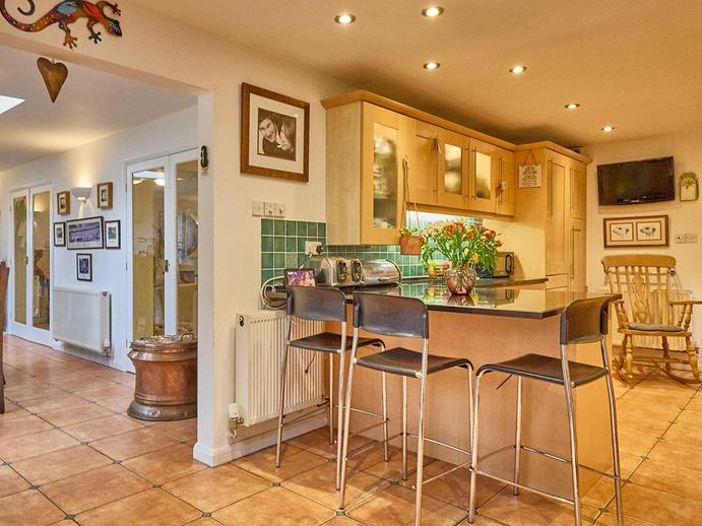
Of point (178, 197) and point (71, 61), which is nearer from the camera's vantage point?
point (71, 61)

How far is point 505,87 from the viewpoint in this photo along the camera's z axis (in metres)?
3.87

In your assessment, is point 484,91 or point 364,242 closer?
point 364,242

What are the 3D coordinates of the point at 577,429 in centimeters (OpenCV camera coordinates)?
(107, 79, 255)

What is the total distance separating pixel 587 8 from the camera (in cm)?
263

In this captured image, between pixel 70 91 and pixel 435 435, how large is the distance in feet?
11.4

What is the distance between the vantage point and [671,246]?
216 inches

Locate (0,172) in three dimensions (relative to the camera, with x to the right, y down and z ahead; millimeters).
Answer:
(-4932, -1277, 7080)

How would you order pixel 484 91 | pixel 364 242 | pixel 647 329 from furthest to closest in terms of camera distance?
pixel 647 329, pixel 484 91, pixel 364 242

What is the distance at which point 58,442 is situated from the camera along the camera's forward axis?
304cm

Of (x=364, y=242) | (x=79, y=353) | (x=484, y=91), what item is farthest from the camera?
(x=79, y=353)

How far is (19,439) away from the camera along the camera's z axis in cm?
308

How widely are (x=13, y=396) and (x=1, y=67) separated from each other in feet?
8.13

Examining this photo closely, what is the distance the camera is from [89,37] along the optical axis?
228 centimetres

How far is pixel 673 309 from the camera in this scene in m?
5.19

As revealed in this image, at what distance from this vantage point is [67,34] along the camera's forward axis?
2.20 m

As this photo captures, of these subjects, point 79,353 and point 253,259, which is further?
point 79,353

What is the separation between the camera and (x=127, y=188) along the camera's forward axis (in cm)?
495

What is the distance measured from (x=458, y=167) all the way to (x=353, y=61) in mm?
1364

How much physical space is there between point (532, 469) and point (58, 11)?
9.83 ft

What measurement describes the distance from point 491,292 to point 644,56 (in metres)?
1.70

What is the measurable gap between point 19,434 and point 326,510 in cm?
217

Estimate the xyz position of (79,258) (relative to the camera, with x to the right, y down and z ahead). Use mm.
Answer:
(-3001, -49, 5604)
